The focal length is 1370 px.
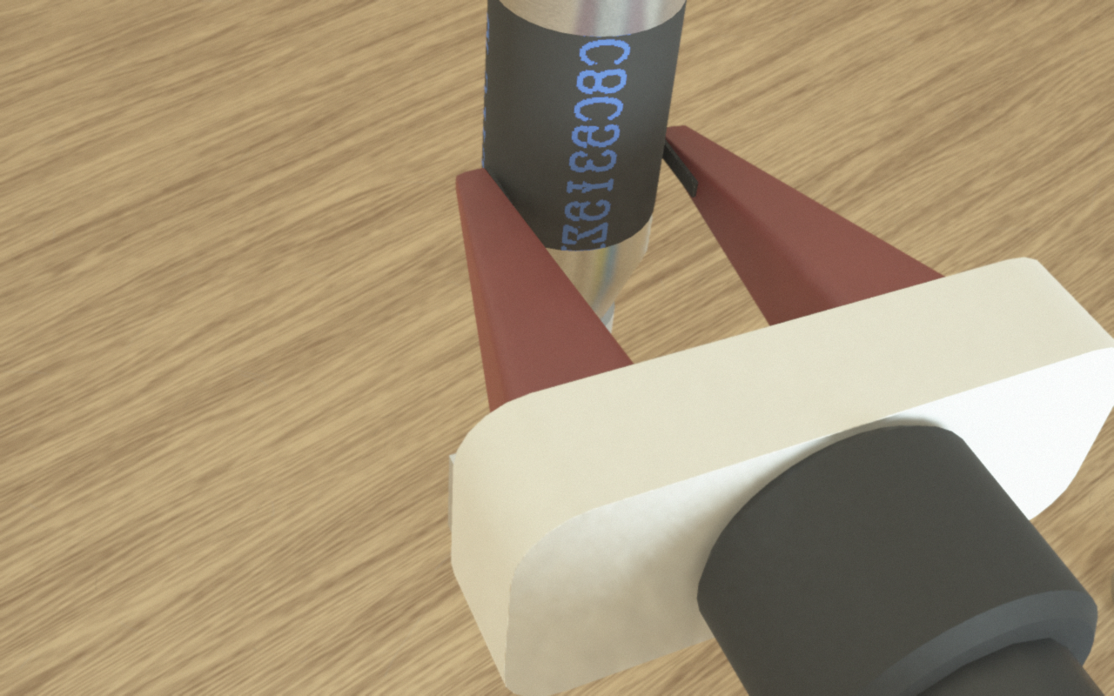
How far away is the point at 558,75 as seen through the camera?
0.283 m

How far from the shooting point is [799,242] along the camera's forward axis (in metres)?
0.290

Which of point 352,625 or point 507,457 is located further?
point 352,625

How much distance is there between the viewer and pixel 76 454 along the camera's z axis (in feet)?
2.279

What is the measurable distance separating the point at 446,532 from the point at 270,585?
3.42 inches

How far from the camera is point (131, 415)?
71.2cm

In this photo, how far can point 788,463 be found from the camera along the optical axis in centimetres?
23.1

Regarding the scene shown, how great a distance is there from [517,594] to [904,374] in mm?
79

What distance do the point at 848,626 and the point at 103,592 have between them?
1.648ft

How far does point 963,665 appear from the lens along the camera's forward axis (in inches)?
8.28

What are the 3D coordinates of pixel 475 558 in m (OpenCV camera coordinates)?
(-0.014, 0.037, 0.239)

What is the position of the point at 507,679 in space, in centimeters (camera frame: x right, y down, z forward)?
(-0.9, 5.9, 24.4)

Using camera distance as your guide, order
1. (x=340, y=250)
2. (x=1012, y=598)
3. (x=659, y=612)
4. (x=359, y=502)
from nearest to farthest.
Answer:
(x=1012, y=598)
(x=659, y=612)
(x=359, y=502)
(x=340, y=250)

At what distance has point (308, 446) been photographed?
0.698m

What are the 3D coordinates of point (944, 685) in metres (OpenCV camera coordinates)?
(0.060, 0.052, 0.210)

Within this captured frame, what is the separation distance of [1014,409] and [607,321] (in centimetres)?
12.6

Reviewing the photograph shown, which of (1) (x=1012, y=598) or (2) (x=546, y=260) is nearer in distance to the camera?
(1) (x=1012, y=598)

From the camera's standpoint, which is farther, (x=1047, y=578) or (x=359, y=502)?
(x=359, y=502)

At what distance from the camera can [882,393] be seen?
238 millimetres

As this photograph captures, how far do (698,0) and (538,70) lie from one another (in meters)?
0.730

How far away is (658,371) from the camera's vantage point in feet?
0.780

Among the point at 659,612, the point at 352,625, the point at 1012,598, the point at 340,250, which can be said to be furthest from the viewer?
the point at 340,250

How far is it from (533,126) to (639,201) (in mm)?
35
